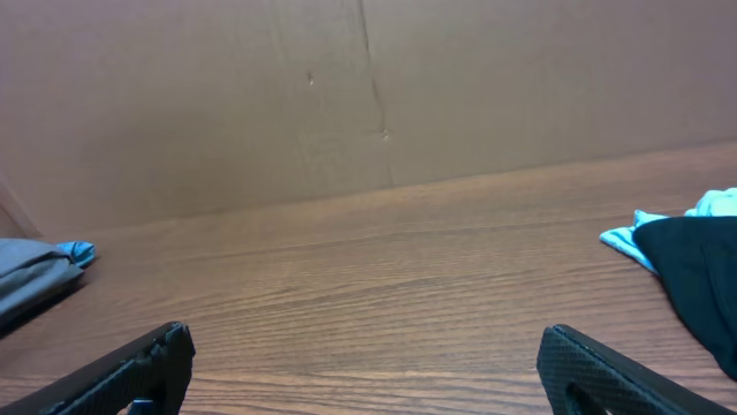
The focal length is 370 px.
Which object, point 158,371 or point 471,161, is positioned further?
point 471,161

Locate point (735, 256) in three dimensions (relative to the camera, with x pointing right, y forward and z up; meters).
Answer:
(0.303, 0.304, -0.041)

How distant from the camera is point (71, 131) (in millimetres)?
706

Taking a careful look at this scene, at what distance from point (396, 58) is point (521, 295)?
381 mm

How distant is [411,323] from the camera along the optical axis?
1.160 feet

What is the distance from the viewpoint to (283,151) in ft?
2.143

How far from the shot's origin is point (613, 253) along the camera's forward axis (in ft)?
1.234

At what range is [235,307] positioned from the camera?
0.440 m

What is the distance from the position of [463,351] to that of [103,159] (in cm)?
75.2

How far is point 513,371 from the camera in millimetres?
284

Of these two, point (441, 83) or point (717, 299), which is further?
point (441, 83)

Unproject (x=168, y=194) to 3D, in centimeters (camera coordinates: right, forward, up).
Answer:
(-38.8, 73.4, 2.3)

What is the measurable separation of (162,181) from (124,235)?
5.36 inches

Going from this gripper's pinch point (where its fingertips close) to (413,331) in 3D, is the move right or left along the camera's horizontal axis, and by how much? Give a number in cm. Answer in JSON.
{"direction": "right", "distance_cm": 4.5}

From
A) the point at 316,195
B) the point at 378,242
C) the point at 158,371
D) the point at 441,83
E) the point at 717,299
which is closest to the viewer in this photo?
the point at 158,371

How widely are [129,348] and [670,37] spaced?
0.665m

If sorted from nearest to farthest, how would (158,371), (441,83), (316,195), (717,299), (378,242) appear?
1. (158,371)
2. (717,299)
3. (378,242)
4. (441,83)
5. (316,195)

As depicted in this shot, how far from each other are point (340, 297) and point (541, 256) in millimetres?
222

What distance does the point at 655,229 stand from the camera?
0.343 meters

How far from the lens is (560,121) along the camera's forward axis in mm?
558

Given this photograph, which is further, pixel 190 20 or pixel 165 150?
pixel 165 150

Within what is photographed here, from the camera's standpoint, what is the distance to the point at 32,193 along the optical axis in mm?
790

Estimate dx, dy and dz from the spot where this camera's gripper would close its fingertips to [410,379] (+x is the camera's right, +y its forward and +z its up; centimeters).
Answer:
(3.7, 20.3, -10.4)

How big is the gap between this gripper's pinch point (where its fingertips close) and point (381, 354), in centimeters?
25.2

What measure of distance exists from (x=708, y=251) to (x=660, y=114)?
30.7 cm

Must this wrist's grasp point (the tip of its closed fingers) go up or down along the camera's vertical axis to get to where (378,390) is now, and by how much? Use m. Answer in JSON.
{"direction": "down", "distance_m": 0.112}

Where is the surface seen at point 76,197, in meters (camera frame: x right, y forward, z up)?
(-0.605, 0.776, 0.017)
